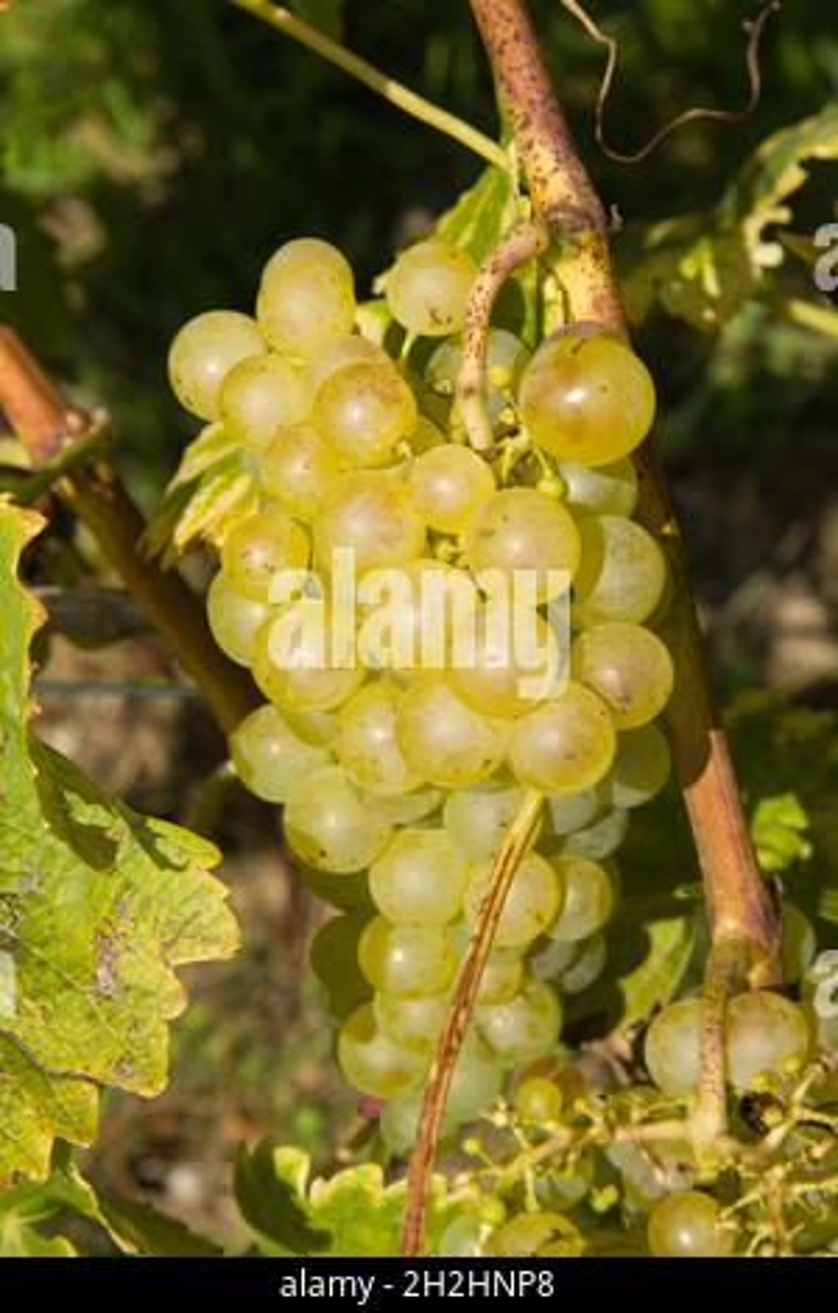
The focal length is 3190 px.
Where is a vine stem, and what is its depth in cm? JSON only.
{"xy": [465, 1015], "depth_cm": 41.2}
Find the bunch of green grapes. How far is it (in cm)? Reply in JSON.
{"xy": [414, 710], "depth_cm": 41.1}
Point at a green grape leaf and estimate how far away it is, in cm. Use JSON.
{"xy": [331, 1205], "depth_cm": 49.1}
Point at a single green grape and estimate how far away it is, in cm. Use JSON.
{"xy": [587, 398], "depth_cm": 39.5}
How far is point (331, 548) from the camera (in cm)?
41.0
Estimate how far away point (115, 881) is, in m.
0.43
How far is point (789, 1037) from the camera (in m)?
0.42
